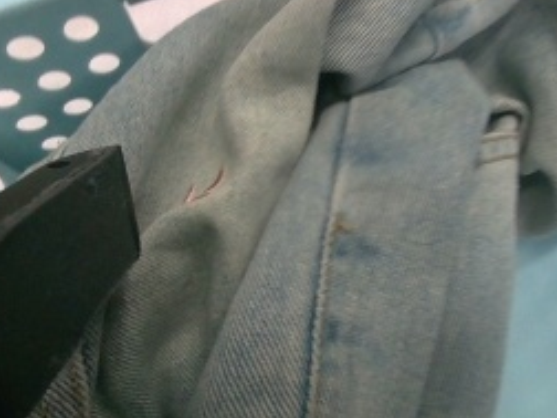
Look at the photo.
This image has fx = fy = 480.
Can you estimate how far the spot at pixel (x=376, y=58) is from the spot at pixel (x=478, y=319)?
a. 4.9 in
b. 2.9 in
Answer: b. 2.9 in
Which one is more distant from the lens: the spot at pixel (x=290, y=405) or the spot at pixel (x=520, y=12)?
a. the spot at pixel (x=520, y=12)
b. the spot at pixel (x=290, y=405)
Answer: a. the spot at pixel (x=520, y=12)
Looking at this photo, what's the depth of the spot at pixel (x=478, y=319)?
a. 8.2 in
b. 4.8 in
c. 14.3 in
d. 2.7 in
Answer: b. 4.8 in
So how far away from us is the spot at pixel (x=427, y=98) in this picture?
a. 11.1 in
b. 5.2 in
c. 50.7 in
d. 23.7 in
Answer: b. 5.2 in
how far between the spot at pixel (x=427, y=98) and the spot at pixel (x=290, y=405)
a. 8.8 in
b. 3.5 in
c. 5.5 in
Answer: b. 3.5 in
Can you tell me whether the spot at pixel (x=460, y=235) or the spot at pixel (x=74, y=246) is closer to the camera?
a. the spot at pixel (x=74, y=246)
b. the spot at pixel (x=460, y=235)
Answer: a. the spot at pixel (x=74, y=246)
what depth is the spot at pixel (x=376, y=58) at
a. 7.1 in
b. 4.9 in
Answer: b. 4.9 in
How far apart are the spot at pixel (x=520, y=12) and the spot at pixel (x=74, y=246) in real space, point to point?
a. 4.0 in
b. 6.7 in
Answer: b. 6.7 in
